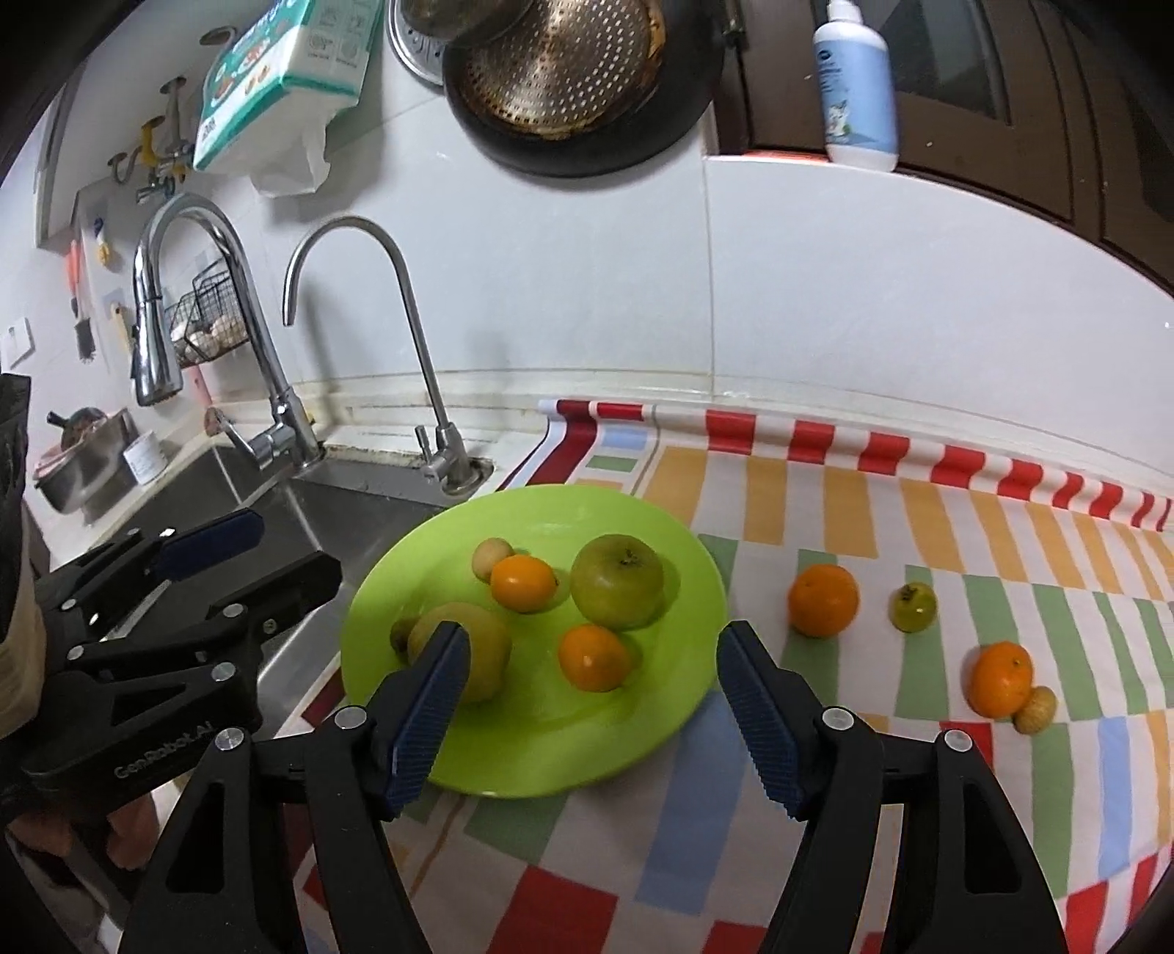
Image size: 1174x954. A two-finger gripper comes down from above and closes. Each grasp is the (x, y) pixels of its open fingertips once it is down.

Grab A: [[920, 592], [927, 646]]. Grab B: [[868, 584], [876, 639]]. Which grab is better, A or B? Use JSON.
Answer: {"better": "A", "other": "misses"}

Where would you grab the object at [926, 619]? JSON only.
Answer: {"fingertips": [[908, 576], [911, 662]]}

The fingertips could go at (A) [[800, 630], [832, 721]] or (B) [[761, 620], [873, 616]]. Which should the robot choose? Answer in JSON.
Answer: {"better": "B", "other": "finger_hits_object"}

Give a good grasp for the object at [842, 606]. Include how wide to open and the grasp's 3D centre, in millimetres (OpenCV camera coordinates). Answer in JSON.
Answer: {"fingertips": [[753, 600], [881, 627]], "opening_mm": 78, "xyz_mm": [124, 60, 223]}

